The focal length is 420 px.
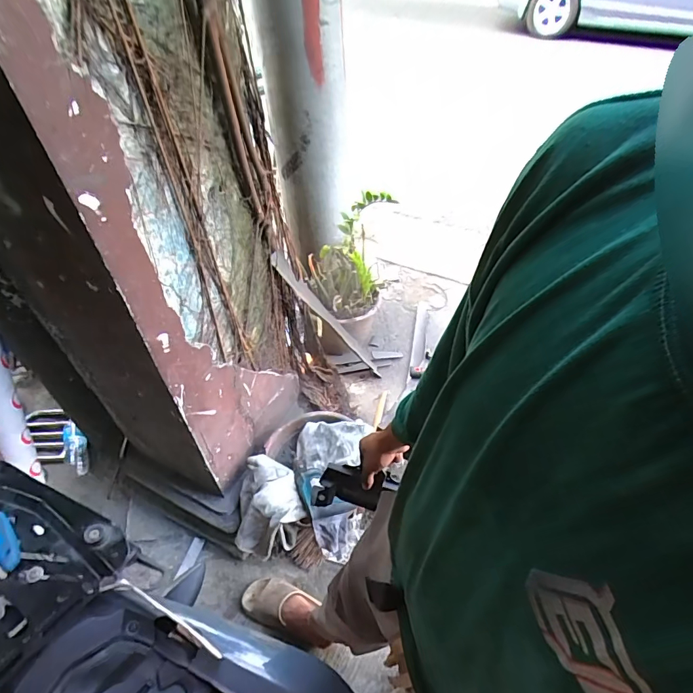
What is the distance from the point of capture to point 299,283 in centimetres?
136.9

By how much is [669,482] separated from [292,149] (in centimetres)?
176.0

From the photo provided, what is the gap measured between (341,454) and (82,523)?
836 millimetres

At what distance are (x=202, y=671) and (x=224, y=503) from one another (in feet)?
2.956

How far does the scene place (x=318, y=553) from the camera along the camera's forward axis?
141.1 cm

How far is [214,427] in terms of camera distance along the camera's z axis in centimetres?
117.7

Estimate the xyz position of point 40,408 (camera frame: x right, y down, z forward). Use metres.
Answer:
(-1.251, 0.259, 1.745)

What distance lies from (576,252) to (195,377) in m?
0.927

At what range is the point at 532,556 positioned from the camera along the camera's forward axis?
22.4 centimetres

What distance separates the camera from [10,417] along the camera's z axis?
1.113 m

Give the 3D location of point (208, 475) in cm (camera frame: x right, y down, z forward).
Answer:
(-42.6, 40.1, 129.6)

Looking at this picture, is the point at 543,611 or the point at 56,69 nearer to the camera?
the point at 543,611

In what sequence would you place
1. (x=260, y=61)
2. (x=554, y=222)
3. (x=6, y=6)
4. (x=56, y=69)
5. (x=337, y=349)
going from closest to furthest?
(x=554, y=222)
(x=6, y=6)
(x=56, y=69)
(x=260, y=61)
(x=337, y=349)

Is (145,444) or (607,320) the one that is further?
(145,444)

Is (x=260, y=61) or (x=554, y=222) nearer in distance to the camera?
(x=554, y=222)

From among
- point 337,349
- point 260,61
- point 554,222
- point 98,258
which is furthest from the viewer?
point 337,349

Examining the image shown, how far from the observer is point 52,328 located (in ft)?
3.446

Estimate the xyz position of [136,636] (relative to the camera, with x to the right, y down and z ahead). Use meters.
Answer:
(-0.266, 0.368, 0.523)

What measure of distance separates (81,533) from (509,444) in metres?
0.563

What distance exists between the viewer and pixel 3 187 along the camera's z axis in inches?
27.94

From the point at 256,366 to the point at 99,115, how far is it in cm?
77.4

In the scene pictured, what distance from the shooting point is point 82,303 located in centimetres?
86.7

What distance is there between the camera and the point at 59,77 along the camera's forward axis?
0.575m
